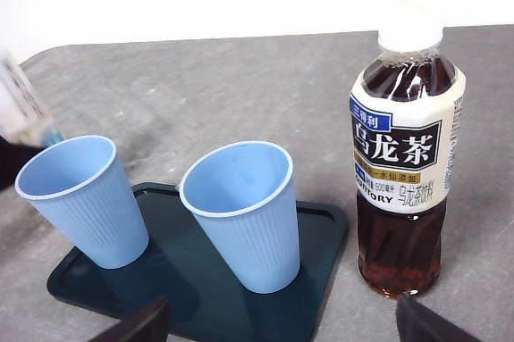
### From this photo, how wide is the cups? Round it.
7 centimeters

### ok so the dark bottle and the tray, which one is further away from the camera in this shot
The tray

### what's the real distance the cups near (84, 201) to the tray near (195, 304)
Round it.
12 centimeters

